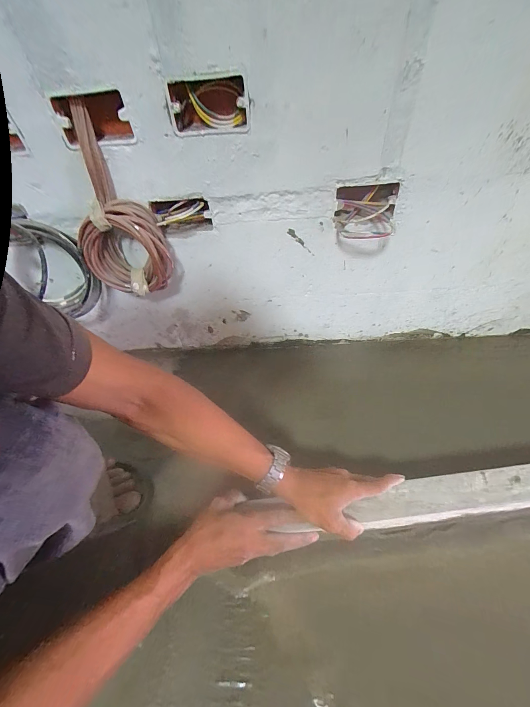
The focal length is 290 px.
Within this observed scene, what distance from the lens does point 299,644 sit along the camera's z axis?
0.362 m

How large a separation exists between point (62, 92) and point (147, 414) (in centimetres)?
44.4

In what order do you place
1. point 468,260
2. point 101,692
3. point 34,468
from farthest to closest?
point 468,260
point 101,692
point 34,468

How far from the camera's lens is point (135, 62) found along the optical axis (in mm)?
376

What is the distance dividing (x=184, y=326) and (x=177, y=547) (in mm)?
454

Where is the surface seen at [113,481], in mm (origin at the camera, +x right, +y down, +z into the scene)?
(-257, 216, 497)

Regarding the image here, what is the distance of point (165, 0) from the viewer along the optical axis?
0.327m

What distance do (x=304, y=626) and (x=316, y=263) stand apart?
1.804 ft

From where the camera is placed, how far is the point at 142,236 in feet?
1.578

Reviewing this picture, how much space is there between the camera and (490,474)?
0.408 m

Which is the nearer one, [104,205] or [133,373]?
[133,373]

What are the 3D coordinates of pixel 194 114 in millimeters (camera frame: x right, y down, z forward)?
(-101, -342, 420)

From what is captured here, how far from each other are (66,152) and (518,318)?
3.013ft

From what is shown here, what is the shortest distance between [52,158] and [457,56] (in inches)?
23.18

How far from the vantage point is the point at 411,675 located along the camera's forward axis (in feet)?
1.105

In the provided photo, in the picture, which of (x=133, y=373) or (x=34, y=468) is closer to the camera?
(x=34, y=468)

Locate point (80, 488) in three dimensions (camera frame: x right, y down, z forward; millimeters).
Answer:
(-145, 105, 229)

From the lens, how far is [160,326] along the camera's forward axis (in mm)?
681

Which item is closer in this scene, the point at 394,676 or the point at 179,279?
the point at 394,676

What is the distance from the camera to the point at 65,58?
0.367m

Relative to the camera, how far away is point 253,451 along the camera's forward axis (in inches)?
14.38

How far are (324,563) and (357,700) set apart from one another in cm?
12.6

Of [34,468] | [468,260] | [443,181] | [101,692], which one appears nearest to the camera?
[34,468]
